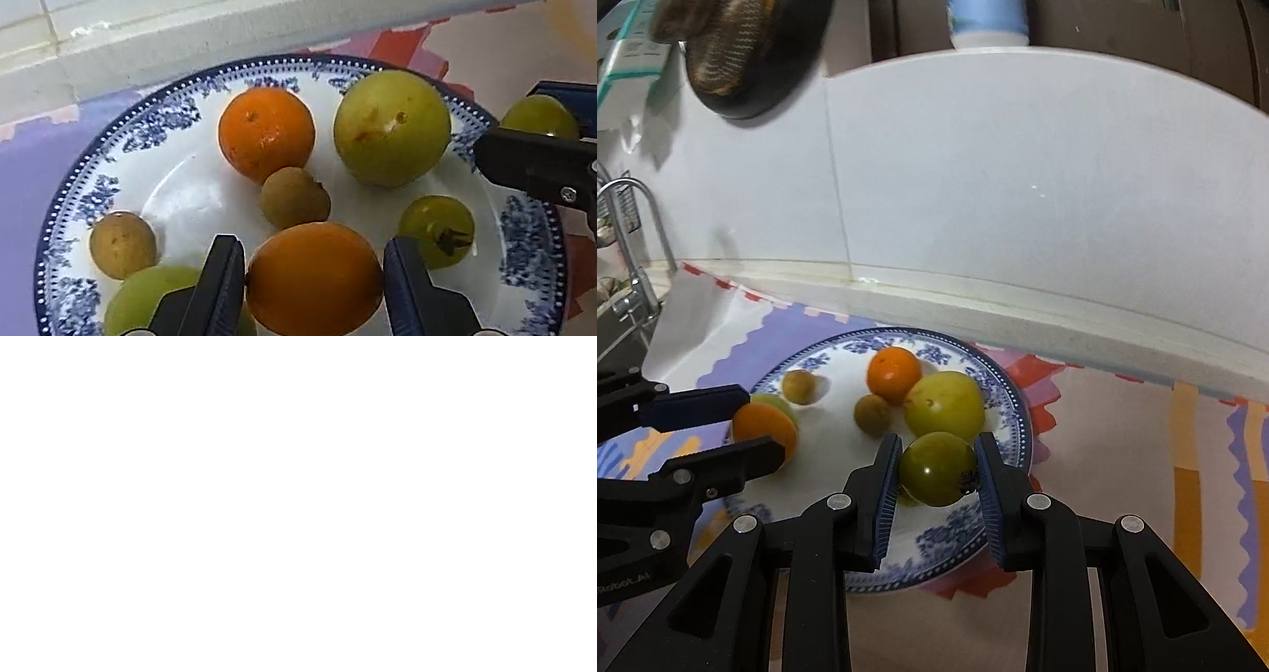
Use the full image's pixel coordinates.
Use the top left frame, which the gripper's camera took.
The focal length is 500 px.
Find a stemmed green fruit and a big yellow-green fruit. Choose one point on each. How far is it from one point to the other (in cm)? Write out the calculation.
Stemmed green fruit: at (438, 231), depth: about 17.3 cm
Big yellow-green fruit: at (393, 128), depth: about 19.1 cm
Gap in the image plane: about 4.0 cm
Depth gap = 19.1 - 17.3 = 1.8 cm
Total distance = sqrt(gap in the image plane^2 + depth gap^2) = sqrt(4.0^2 + 1.8^2) = 4.4 cm
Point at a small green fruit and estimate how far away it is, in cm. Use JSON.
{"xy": [541, 116], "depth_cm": 14.7}
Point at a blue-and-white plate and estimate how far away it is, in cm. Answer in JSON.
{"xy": [531, 262], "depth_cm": 17.7}
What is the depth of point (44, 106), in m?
0.248
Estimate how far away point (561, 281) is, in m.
0.167
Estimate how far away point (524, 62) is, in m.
0.282
